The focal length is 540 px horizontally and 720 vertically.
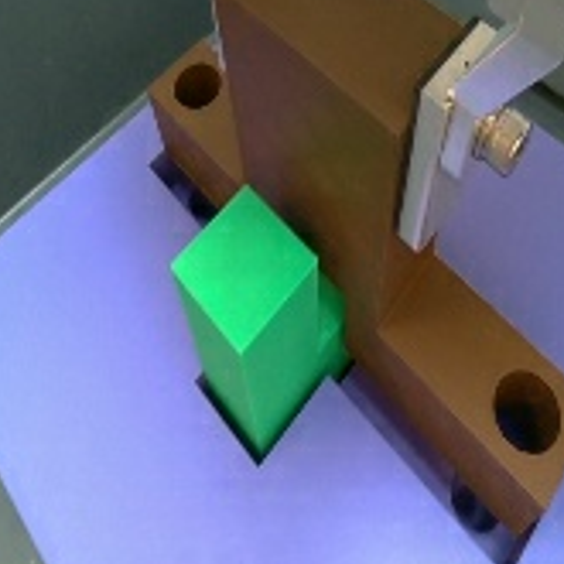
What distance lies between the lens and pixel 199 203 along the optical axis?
0.846 ft

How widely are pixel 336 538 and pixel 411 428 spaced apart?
49mm

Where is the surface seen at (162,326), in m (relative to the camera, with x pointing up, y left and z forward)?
(-0.012, 0.045, 0.205)

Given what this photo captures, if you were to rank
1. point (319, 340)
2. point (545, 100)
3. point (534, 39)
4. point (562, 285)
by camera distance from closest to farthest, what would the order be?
point (534, 39)
point (319, 340)
point (562, 285)
point (545, 100)

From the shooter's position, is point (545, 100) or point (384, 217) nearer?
point (384, 217)

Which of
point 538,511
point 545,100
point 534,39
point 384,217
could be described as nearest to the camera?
point 534,39

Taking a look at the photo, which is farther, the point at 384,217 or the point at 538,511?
the point at 538,511

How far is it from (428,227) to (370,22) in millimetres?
39

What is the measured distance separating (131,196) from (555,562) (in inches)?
7.35

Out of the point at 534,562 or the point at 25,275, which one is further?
the point at 25,275

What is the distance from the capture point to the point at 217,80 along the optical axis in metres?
0.225

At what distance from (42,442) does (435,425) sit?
0.134 metres

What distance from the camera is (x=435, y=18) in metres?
0.120

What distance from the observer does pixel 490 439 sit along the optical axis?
6.12 inches

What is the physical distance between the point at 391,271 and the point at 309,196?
29 millimetres

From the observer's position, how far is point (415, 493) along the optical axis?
0.577 feet

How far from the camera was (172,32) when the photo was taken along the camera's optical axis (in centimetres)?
33.0

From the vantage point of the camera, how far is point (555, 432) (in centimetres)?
15.8

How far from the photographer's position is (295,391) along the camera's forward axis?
0.183 metres

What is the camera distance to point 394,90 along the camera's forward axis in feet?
0.369

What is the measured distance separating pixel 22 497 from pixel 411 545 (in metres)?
0.127

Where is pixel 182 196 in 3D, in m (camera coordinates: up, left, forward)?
(0.031, 0.047, 0.255)

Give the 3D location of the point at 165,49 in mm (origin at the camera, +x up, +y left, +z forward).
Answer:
(110, 73, 331)
